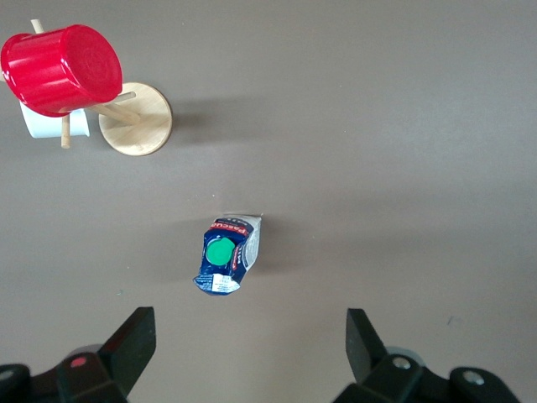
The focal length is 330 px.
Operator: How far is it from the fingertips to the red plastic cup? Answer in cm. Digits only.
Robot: 26.2
